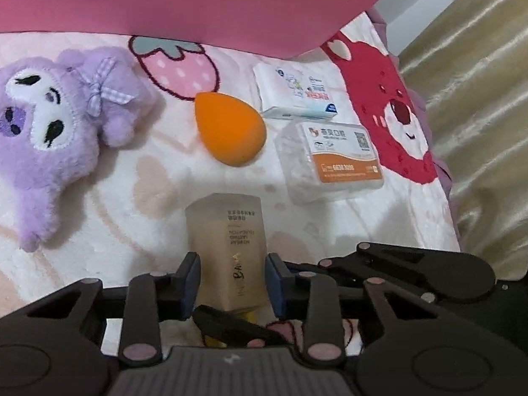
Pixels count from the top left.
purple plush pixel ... 50,130
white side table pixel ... white side table not found
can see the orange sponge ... Y
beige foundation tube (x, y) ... 227,256
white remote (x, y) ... can't see any white remote
